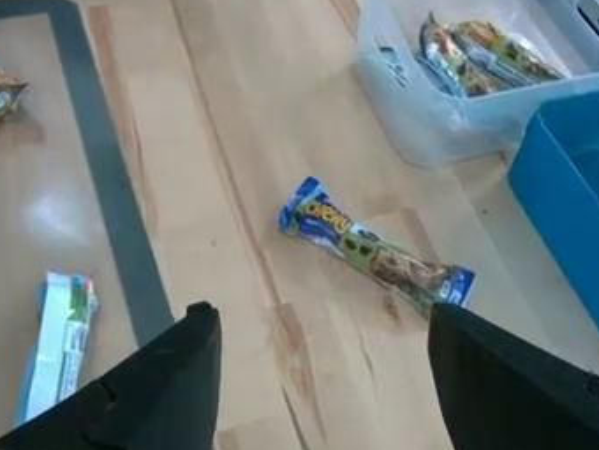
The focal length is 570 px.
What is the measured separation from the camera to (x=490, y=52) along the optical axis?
1.580 ft

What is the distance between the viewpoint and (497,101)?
1.264 feet

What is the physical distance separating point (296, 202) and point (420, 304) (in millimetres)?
104

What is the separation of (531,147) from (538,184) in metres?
0.026

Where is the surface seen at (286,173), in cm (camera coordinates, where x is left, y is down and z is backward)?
(1.0, -3.7, -41.8)

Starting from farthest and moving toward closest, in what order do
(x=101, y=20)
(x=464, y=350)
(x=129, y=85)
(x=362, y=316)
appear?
(x=101, y=20)
(x=129, y=85)
(x=362, y=316)
(x=464, y=350)

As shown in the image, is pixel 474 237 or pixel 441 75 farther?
pixel 441 75

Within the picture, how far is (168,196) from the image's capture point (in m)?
0.394

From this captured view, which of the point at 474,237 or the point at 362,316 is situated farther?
the point at 474,237

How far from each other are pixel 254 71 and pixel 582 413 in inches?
17.10

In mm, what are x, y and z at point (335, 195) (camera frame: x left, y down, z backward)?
(-26, -21, -414)

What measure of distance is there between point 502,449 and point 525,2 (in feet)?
1.695

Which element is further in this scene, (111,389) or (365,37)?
(365,37)

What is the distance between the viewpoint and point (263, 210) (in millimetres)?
398

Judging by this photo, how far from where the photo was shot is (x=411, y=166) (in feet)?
1.437

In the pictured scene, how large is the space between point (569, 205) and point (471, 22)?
202mm

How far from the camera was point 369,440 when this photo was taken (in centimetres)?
32.6

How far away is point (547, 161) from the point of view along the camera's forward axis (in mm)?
392

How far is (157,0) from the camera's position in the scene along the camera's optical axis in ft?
1.633

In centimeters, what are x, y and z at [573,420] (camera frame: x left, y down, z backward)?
(-3.1, 2.2, -6.4)

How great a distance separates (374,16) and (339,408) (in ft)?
0.918

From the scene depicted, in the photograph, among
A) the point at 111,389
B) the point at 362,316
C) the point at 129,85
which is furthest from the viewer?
the point at 129,85

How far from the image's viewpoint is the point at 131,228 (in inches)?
14.82
